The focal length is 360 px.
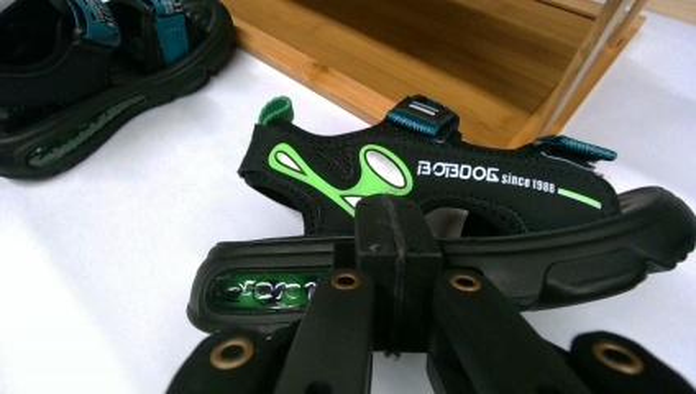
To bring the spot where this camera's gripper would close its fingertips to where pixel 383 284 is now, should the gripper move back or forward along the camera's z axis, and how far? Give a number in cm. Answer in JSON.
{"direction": "back", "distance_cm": 3.7}

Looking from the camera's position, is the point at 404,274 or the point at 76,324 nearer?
the point at 404,274

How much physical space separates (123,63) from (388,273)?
0.868 feet

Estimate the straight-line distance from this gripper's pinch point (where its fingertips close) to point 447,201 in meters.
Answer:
0.03

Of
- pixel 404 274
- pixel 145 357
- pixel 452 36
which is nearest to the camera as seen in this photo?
pixel 404 274

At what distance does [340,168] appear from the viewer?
0.13 meters

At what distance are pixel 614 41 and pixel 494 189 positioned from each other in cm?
24.4

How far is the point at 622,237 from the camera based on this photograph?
90mm

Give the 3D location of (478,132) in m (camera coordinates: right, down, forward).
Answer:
(0.086, -0.042, 0.234)

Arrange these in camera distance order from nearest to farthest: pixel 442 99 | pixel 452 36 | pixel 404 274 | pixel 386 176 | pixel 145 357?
pixel 404 274 → pixel 386 176 → pixel 145 357 → pixel 442 99 → pixel 452 36

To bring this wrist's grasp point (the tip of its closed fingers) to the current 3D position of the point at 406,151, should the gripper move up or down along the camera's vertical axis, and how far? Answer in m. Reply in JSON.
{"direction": "up", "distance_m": 0.022}

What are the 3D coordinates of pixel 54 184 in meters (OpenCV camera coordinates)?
(-0.191, -0.008, 0.231)

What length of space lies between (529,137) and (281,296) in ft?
0.62

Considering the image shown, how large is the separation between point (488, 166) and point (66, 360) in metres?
0.21

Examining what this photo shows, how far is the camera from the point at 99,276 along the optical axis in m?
0.19

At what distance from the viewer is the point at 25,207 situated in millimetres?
222

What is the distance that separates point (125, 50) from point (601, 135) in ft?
1.08

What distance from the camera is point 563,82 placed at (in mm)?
175

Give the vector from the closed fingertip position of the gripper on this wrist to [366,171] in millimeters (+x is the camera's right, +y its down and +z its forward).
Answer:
(-2, -15, 14)

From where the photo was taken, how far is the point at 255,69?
0.932 feet

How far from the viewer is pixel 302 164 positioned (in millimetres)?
129

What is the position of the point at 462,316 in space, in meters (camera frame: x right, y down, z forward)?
(0.020, 0.020, 0.061)

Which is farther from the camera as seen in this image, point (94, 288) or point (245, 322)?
point (94, 288)

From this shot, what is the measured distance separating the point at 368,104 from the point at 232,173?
0.10 metres

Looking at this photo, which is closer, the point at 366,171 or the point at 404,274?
the point at 404,274

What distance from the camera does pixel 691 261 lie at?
180 millimetres

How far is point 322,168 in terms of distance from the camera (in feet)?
0.42
